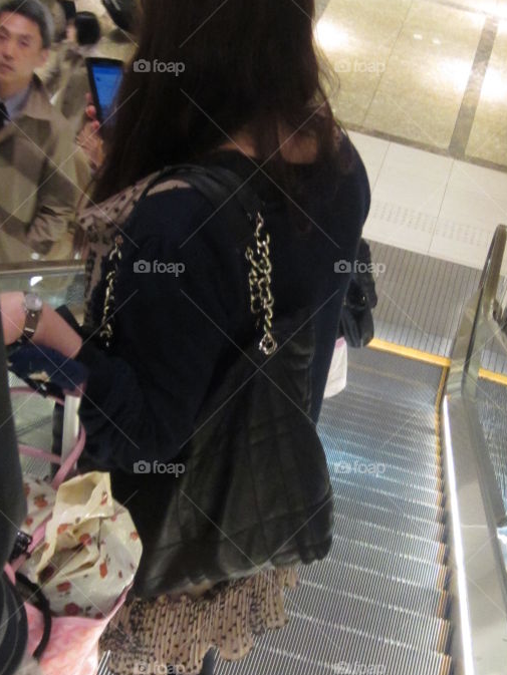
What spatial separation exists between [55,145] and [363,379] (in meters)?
3.74

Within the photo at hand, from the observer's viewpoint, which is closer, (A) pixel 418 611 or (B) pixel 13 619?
(B) pixel 13 619

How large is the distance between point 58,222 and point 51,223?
0.08ft

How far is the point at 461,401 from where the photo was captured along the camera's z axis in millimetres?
6056

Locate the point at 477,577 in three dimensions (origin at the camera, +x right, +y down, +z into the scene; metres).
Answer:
(0.68, 0.73, 3.42)

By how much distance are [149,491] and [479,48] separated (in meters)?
11.4

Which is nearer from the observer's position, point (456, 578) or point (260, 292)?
point (260, 292)

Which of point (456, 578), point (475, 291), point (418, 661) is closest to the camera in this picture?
point (418, 661)

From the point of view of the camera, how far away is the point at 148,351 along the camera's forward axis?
158 centimetres

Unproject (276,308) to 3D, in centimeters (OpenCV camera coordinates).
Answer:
(4, -4, 171)

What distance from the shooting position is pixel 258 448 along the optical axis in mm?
1712

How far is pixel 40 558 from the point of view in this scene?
4.71ft

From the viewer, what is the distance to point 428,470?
5881mm

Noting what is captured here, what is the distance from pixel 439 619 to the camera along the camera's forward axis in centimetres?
366

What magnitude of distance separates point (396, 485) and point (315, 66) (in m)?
3.74

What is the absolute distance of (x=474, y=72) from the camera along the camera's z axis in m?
11.9

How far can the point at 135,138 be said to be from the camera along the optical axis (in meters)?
1.70

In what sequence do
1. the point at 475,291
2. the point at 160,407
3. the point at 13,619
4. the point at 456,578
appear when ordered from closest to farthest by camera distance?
1. the point at 13,619
2. the point at 160,407
3. the point at 456,578
4. the point at 475,291

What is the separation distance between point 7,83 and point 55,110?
21cm

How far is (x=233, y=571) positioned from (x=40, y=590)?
430mm

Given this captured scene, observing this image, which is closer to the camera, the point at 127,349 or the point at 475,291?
the point at 127,349

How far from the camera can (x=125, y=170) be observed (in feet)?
5.63

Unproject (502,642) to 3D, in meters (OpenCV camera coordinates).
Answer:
(0.63, 0.78, 2.84)
